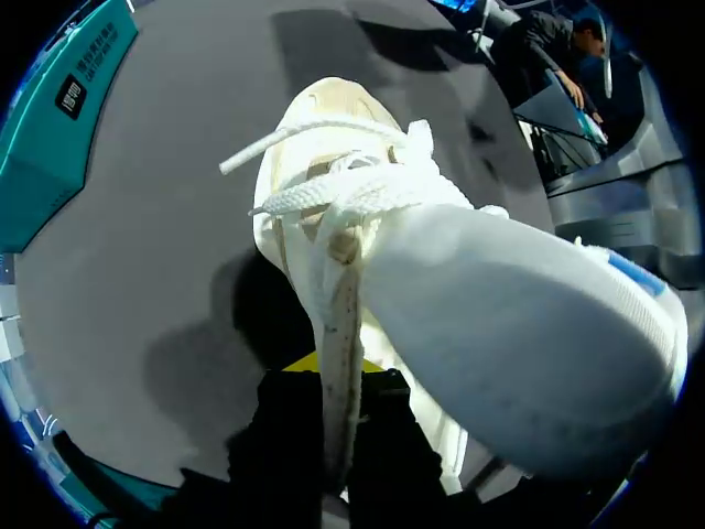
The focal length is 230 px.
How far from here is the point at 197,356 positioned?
15.7 centimetres

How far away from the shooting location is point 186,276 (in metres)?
0.158

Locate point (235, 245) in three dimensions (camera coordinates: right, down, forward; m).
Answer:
(-0.085, -0.015, 0.167)

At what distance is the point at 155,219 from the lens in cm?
15.1

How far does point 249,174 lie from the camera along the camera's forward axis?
0.555ft

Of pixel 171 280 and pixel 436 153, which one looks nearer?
pixel 171 280

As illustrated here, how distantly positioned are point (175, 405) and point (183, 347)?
0.070 meters

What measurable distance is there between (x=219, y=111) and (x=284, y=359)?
0.760ft

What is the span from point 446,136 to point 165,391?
387 mm

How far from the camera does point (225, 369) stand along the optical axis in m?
0.162

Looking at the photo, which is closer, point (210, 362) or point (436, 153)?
point (210, 362)

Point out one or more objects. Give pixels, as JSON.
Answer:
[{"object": "soft tongue", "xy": [339, 332]}]

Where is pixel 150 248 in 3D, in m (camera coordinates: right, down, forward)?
(-0.169, -0.013, 0.150)

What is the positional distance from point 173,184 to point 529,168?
43.2 cm

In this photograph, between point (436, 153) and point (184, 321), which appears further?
point (436, 153)

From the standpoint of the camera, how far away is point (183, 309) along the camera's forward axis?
15.6 centimetres

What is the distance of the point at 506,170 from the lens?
0.226m

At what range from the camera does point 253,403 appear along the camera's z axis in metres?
0.166
